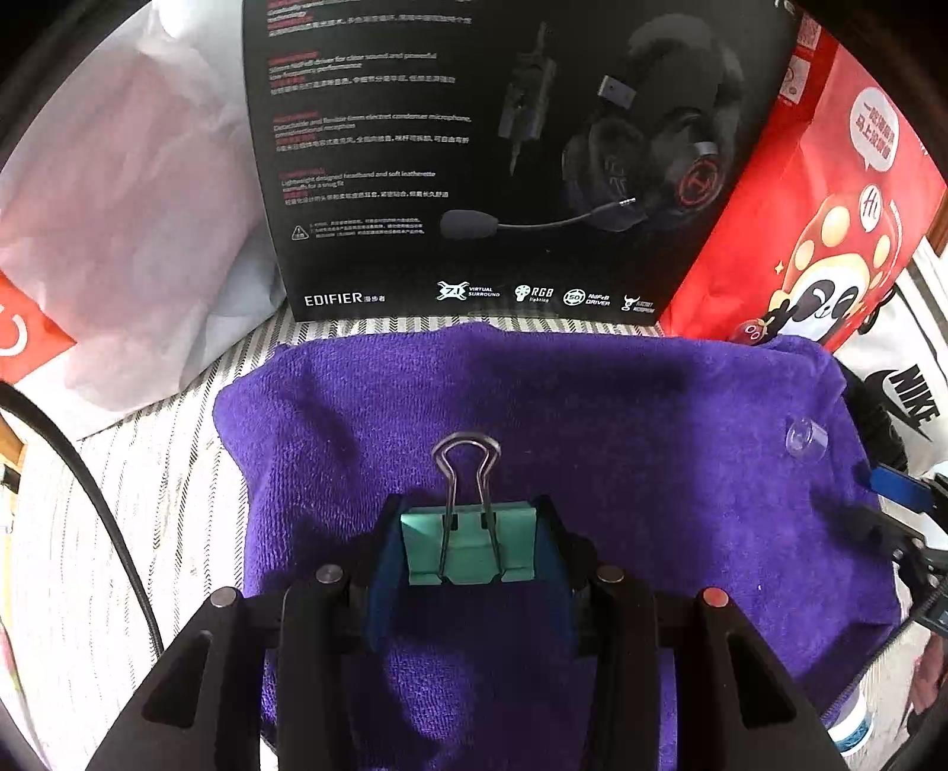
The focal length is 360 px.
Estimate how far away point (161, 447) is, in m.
0.13
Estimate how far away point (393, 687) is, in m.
0.09
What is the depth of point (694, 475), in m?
0.14
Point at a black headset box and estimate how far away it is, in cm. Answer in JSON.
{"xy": [452, 156], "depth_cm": 10.7}
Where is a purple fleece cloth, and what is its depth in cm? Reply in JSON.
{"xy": [656, 451], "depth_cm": 14.8}
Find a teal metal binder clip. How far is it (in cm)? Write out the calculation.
Pixel: (459, 544)
Opposite edges: (411, 508), (533, 507)
Span in the image = √((533 − 411)² + (508 − 507)²) = 122 px
Actual span ≈ 3.8 cm
Distance = focal length × actual span ÷ span in the image = 360 × 3.8 ÷ 122 = 11.2 cm
